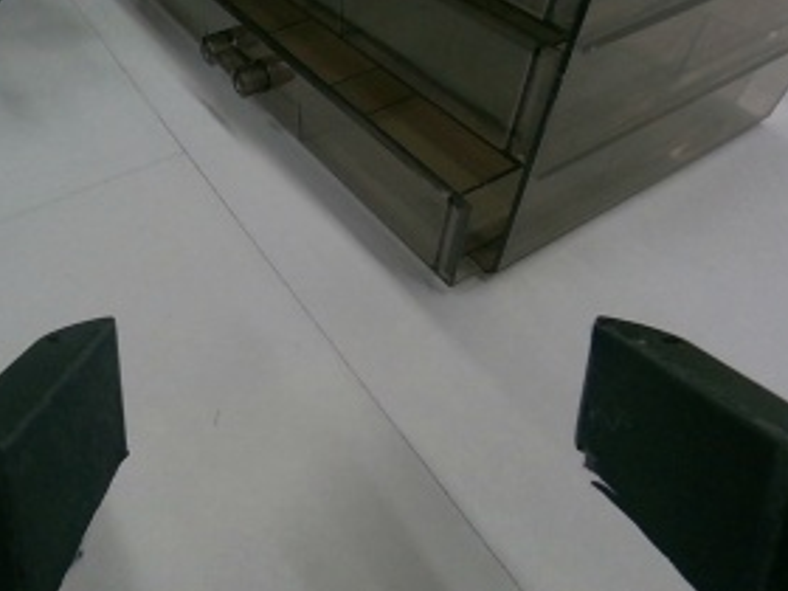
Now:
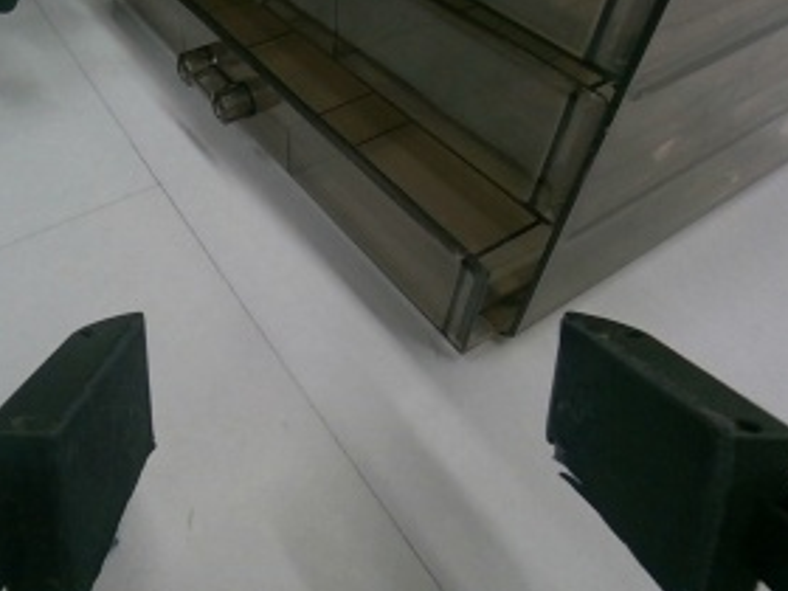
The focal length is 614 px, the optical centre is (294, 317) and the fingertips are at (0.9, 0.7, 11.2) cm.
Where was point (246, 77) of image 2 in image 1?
[262, 56]
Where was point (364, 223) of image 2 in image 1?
[367, 180]
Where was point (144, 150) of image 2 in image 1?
[171, 123]
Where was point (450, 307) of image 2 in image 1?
[440, 244]
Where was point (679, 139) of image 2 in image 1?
[635, 96]
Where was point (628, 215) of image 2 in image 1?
[593, 162]
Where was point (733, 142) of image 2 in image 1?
[687, 102]
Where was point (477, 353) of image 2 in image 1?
[464, 287]
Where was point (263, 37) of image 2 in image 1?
[279, 26]
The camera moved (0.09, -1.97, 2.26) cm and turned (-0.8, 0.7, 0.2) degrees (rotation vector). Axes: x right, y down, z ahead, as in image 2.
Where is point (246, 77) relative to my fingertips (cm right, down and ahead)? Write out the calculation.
Match in image 1: (262, 56)
Lens distortion: small
Without the rotation = (262, 56) rotated by (0.8, -0.7, -0.2) degrees = (253, 46)
Parallax in y = 46 - 77 = -31 px
Pixels from centre = 46 - 317 = -271 px
Depth = (focal length * move down - pixels from centre * move ahead) / parallax = (614 * (-1.97) - (-271) * 2.26) / (-31) = (-1209.58 - (-612.46)) / (-31) = -597.12 / (-31) = 19.3 cm
Right of the camera = (x - centre x) * depth / focal length = (246 - 294) * 19.3 / 614 = -1.5 cm
Down from the camera = (y - centre y) * depth / focal length = (77 - 317) * 19.3 / 614 = -7.5 cm
From the fingertips = (right, down, depth) - fingertips = (-1.5, -7.5, 19.3) - (0.9, 0.7, 11.2) = (-2.4, -8.2, 8.1) cm
Would closing now pinch that exact spot? no
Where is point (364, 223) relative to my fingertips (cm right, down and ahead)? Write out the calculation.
Match in image 1: (367, 180)
Lens distortion: small
Without the rotation = (367, 180) rotated by (0.8, -0.7, -0.2) degrees = (359, 171)
Parallax in y = 171 - 223 = -52 px
Pixels from centre = 171 - 317 = -146 px
Depth = (focal length * move down - pixels from centre * move ahead) / parallax = (614 * (-1.97) - (-146) * 2.26) / (-52) = (-1209.58 - (-329.96)) / (-52) = -879.62 / (-52) = 16.9 cm
Right of the camera = (x - centre x) * depth / focal length = (364 - 294) * 16.9 / 614 = 1.9 cm
Down from the camera = (y - centre y) * depth / focal length = (223 - 317) * 16.9 / 614 = -2.6 cm
From the fingertips = (right, down, depth) - fingertips = (1.9, -2.6, 16.9) - (0.9, 0.7, 11.2) = (1.0, -3.3, 5.7) cm
Would closing now pinch that exact spot? no
